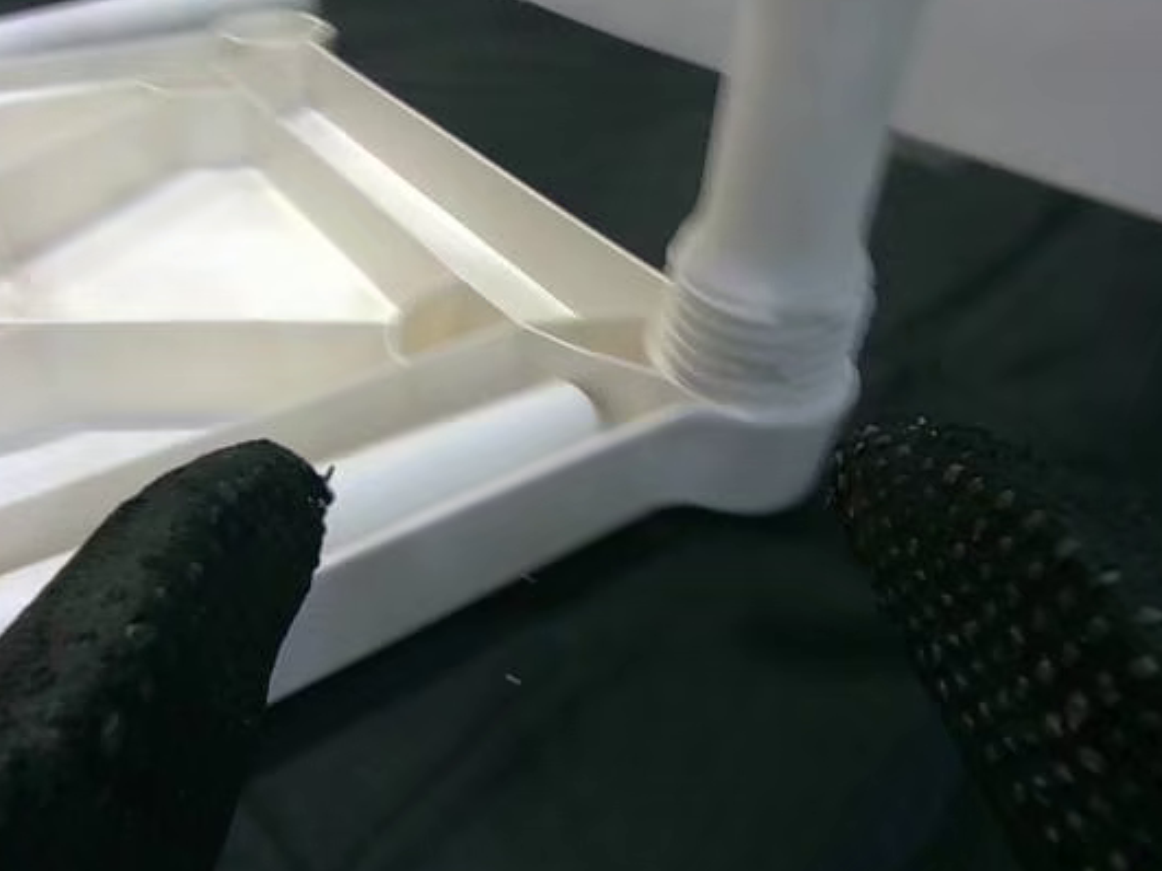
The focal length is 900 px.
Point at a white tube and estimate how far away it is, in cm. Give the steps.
Location: (762, 320)
Opposite edges: (719, 110), (884, 143)
Apparent span = √((884 − 719)² + (143 − 110)²) = 168 px
Physical span ≈ 3.4 cm
Depth = focal length × physical span ÷ apparent span = 900 × 3.4 ÷ 168 = 18.2 cm
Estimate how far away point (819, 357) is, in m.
0.21
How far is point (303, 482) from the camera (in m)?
0.10
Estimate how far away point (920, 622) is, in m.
0.08
